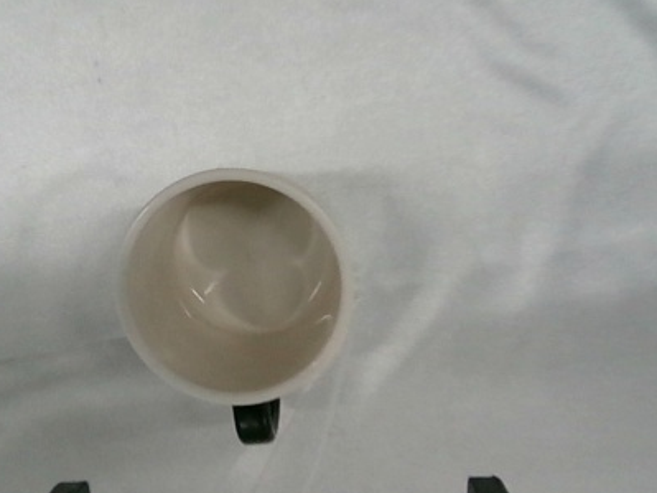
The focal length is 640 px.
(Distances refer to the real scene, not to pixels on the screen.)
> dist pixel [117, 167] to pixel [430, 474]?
about 230mm
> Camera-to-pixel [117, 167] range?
about 317mm
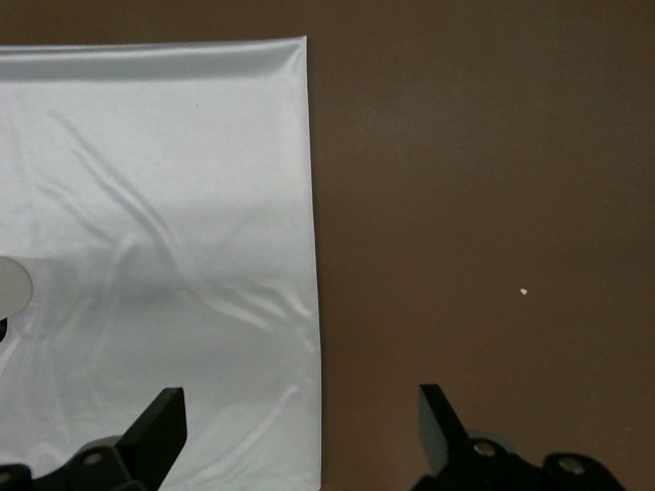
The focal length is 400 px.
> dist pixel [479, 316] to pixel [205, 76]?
about 510mm
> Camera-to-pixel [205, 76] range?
about 517mm
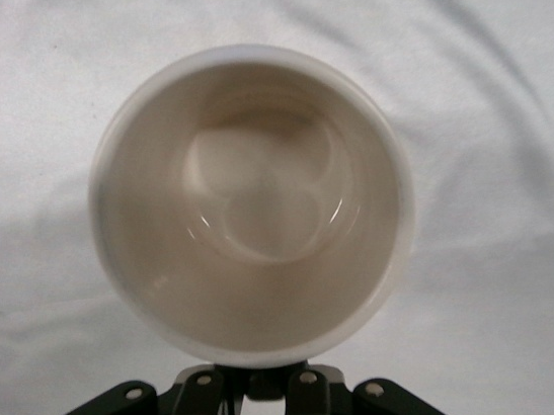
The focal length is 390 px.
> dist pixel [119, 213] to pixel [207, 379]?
about 61mm
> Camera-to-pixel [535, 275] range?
about 287mm
